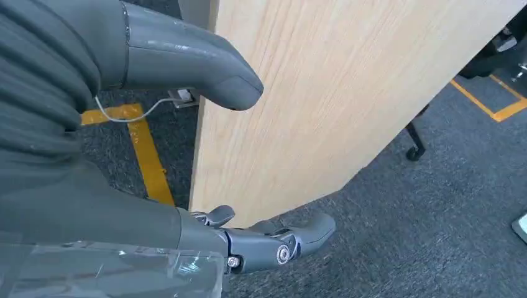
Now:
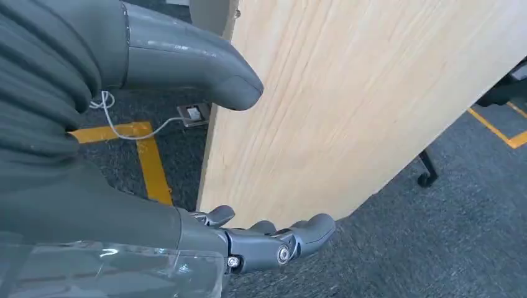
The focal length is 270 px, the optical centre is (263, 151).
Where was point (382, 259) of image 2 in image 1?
[372, 229]
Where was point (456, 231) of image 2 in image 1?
[442, 201]
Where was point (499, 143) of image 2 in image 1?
[484, 117]
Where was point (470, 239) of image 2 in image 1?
[455, 208]
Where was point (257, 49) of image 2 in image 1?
[244, 12]
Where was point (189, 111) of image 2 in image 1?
[180, 92]
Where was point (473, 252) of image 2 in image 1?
[457, 220]
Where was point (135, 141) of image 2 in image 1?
[126, 124]
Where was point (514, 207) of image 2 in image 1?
[496, 177]
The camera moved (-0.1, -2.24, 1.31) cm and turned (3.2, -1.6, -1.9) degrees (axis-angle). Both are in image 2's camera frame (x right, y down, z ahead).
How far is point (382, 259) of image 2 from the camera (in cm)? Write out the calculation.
Match in image 1: (372, 229)
Lens distortion: small
Corrected for the turn = (372, 229) rotated by (-3.2, 1.6, 1.9) degrees = (380, 250)
Disparity in y = 250 − 259 = -9 px, too small to triangulate
Depth ≈ 81.3 cm
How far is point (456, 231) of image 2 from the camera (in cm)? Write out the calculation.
Match in image 1: (442, 201)
Lens distortion: small
Corrected for the turn = (442, 201) rotated by (-3.2, 1.6, 1.9) degrees = (453, 224)
Disparity in y = 224 − 231 = -7 px, too small to triangulate
Depth ≈ 94.8 cm
